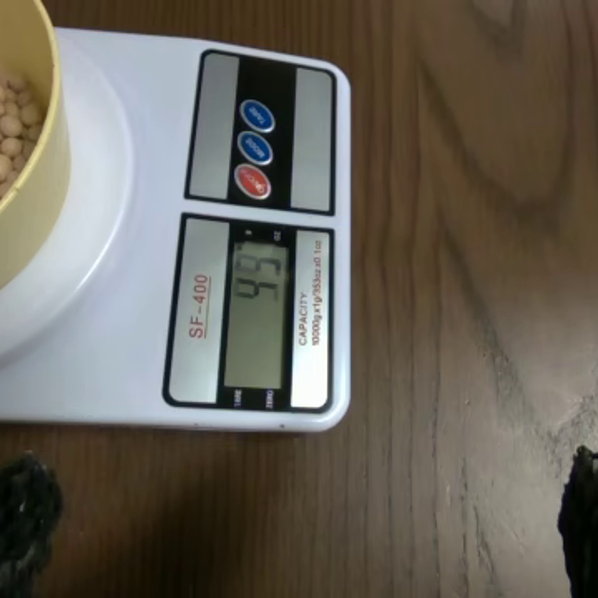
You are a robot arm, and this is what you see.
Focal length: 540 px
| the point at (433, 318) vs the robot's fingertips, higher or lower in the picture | higher |
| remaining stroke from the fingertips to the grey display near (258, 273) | 4 in |
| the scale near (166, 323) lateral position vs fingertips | 2 in left |
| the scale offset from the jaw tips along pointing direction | 3 in |
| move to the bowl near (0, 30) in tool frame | 4 in left, 3 in up, 5 in forward |
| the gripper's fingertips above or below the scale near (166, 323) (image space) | below |
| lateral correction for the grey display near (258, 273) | left |
